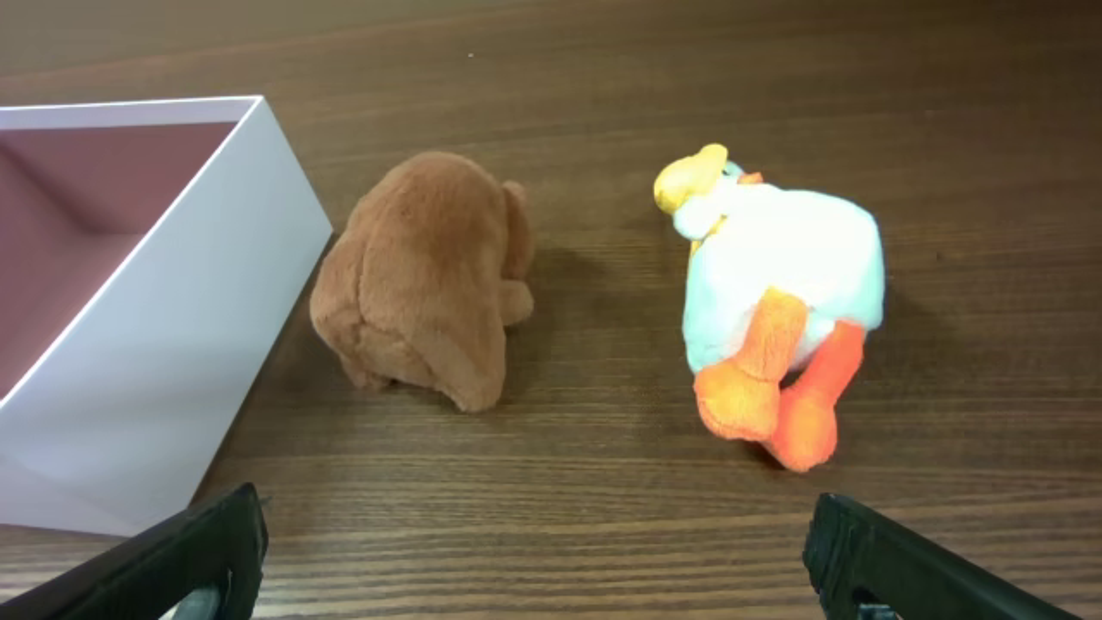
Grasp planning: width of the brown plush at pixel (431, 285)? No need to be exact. 10 cm
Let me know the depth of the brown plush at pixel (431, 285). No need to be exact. 21 cm
